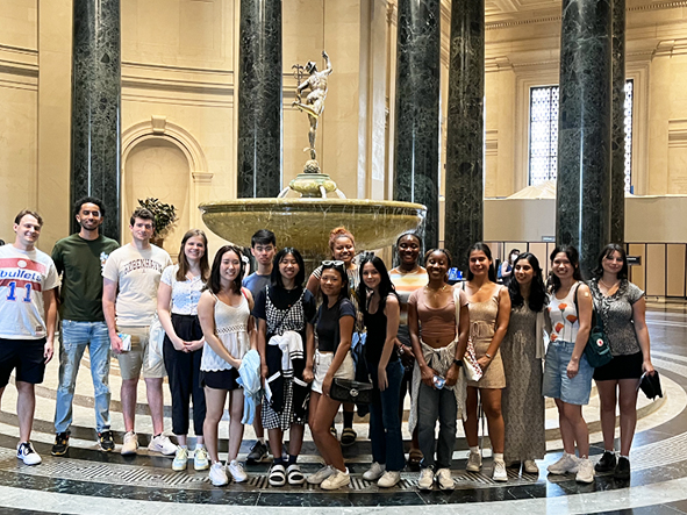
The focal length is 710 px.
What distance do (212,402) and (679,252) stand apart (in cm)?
2219

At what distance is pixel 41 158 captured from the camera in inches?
660

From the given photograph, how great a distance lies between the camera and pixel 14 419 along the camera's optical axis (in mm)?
5711

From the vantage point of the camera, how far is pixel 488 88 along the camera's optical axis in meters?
28.7

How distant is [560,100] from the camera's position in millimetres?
10492

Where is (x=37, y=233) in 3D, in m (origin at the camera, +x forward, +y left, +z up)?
(4.67, 2.06, 0.16)

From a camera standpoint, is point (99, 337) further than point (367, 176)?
No

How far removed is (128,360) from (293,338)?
143 centimetres

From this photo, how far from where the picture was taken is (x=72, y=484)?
4234 mm

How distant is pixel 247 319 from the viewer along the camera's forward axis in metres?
4.45

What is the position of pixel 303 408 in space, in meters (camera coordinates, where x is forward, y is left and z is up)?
(4.38, 0.25, -0.94)

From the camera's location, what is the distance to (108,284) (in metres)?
4.83

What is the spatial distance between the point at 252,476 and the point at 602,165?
7.49 m

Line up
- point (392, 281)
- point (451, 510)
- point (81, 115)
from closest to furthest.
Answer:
1. point (451, 510)
2. point (392, 281)
3. point (81, 115)

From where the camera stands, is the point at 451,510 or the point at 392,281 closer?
the point at 451,510

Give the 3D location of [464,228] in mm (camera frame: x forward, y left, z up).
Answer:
(14246, -2419, 582)

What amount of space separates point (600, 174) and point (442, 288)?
647 centimetres

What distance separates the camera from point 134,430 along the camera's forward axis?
5258 mm

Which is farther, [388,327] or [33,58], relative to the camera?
[33,58]

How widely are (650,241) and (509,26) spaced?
11565mm

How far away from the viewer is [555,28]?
27610mm

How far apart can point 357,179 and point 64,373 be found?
1419 cm

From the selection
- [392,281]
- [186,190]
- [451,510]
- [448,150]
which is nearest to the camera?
[451,510]
